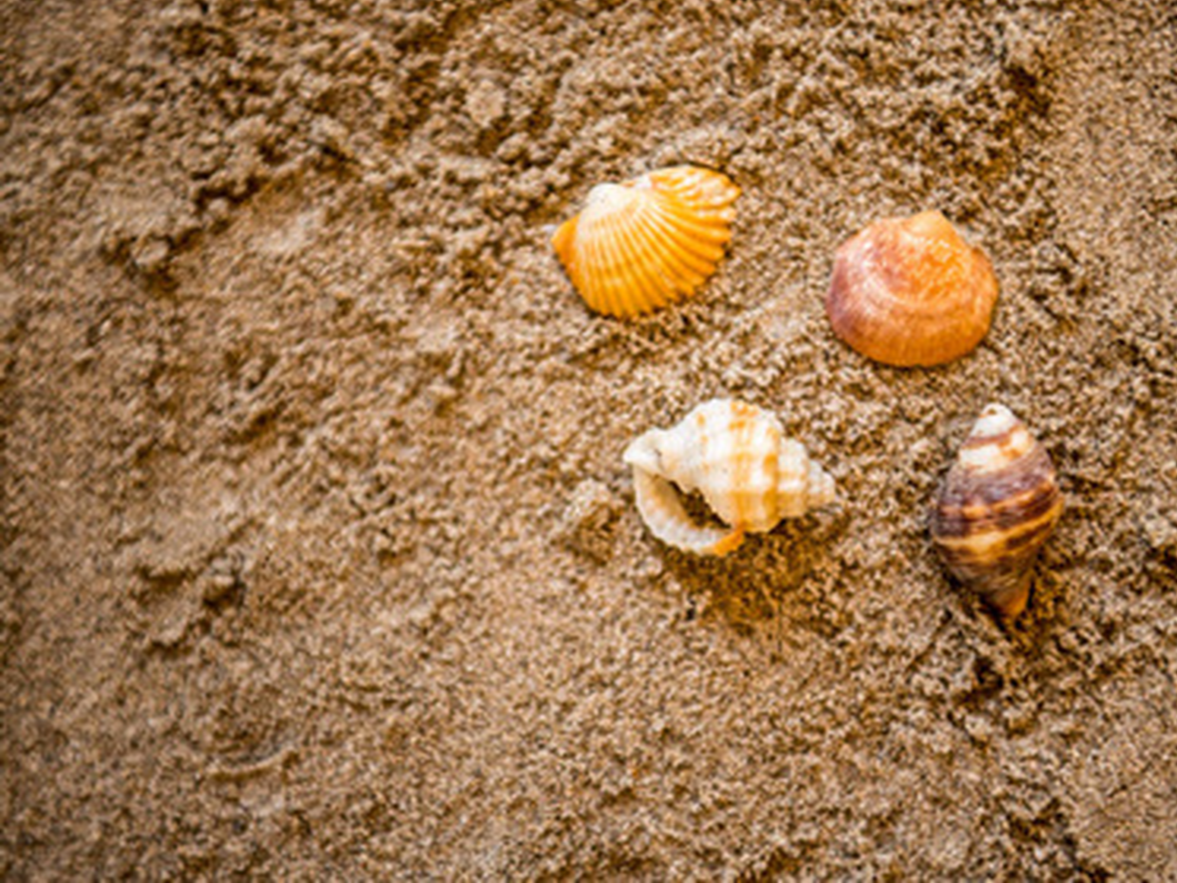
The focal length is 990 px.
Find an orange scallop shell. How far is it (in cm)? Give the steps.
Pixel: (647, 238)
Opposite edges: (574, 280), (738, 188)
Size in the image = sqrt((738 - 574)**2 + (280 - 188)**2) = 188 px
Real size ~ 2.9 cm
Distance from the camera = focal length * real size / size in the image = 990 * 2.9 / 188 = 15.3 cm
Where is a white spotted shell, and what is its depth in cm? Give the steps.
Pixel: (722, 476)
Opposite edges: (634, 482), (824, 473)
Size in the image = sqrt((824 - 634)**2 + (482 - 473)**2) = 190 px
Real size ~ 2.7 cm
Distance from the camera = focal length * real size / size in the image = 990 * 2.7 / 190 = 14.1 cm
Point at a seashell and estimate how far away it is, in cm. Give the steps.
Pixel: (998, 511)
Opposite edges: (991, 606), (1001, 406)
Size in the image = sqrt((1001 - 991)**2 + (606 - 406)**2) = 200 px
Real size ~ 2.8 cm
Distance from the camera = focal length * real size / size in the image = 990 * 2.8 / 200 = 13.9 cm
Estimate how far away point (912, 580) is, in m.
0.149
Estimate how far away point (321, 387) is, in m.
0.162
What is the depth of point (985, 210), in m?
0.154
